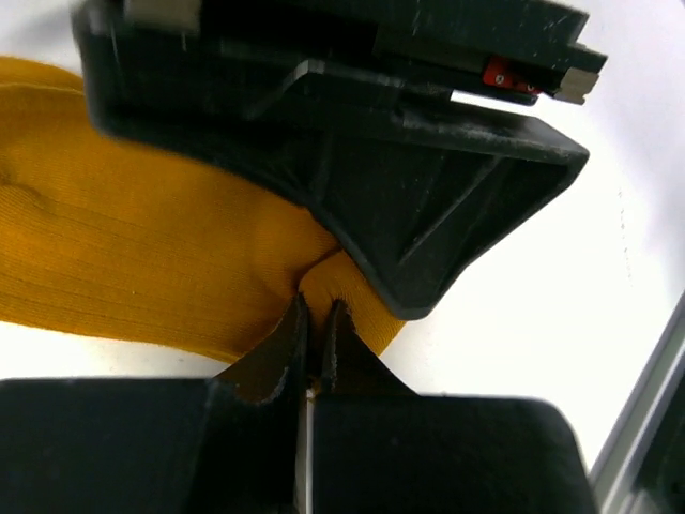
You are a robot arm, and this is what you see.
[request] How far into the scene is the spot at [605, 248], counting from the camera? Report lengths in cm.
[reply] 25.3 cm
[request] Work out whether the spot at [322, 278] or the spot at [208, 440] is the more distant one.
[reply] The spot at [322, 278]
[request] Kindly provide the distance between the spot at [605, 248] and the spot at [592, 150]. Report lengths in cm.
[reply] 6.4 cm
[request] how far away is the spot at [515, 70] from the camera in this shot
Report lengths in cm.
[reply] 8.6 cm
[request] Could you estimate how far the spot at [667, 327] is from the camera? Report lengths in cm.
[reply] 26.5 cm
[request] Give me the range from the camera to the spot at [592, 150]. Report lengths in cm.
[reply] 26.4 cm
